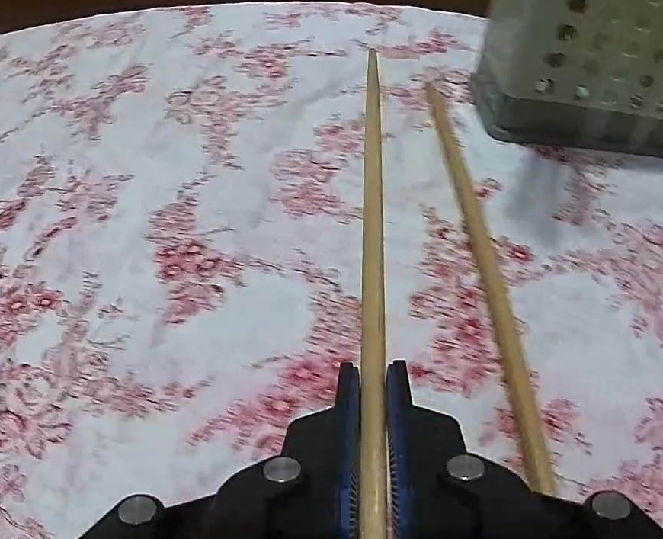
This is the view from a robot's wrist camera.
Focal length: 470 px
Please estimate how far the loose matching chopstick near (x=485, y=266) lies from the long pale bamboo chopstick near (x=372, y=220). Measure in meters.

0.043 meters

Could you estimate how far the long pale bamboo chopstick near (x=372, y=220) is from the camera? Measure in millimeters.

164 millimeters

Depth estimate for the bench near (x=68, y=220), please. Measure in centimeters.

16.7 centimeters

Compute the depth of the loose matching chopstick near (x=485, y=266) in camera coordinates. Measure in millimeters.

158 millimeters

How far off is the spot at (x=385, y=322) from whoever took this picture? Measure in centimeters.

14.6 centimeters

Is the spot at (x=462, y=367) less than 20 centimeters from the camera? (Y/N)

Y

